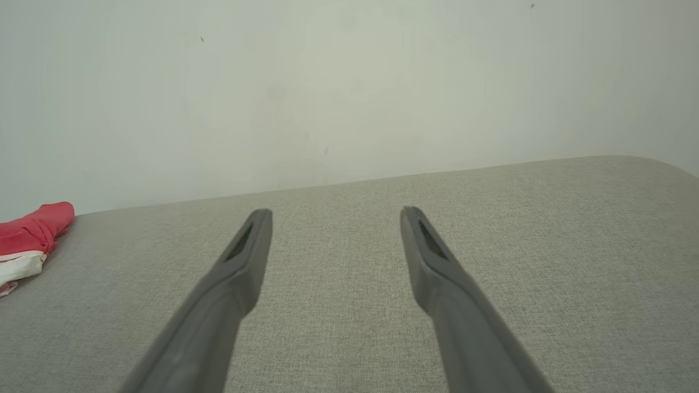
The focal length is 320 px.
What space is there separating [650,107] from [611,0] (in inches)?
7.80

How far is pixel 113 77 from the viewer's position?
63.6 centimetres

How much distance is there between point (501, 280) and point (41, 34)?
35.66 inches

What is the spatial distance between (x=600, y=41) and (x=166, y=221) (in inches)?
29.08

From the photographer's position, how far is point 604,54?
0.53m

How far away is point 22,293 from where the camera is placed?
0.35m

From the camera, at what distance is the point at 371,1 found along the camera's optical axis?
536 millimetres

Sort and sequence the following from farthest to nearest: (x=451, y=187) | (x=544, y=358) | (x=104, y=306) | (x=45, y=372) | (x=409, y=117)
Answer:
(x=409, y=117) → (x=451, y=187) → (x=104, y=306) → (x=45, y=372) → (x=544, y=358)

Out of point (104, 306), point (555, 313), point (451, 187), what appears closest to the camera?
point (555, 313)

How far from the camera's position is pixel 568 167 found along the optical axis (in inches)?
16.75

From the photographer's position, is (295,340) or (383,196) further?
(383,196)

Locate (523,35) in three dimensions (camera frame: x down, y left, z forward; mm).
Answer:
(-265, -286, 531)

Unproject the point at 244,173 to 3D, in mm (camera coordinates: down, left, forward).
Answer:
(-51, 227, 695)

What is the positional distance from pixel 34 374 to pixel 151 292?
107 mm

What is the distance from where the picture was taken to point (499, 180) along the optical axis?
16.08 inches

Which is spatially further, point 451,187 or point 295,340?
point 451,187

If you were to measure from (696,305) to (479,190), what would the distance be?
21.7 centimetres

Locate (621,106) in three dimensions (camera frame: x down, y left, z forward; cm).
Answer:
(-15.8, -47.8, 55.6)

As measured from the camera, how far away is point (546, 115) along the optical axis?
0.58 metres

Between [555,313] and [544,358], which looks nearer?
[544,358]

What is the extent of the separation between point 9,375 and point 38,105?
2.226ft

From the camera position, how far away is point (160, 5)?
572 millimetres

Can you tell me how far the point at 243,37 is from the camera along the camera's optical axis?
1.903 feet
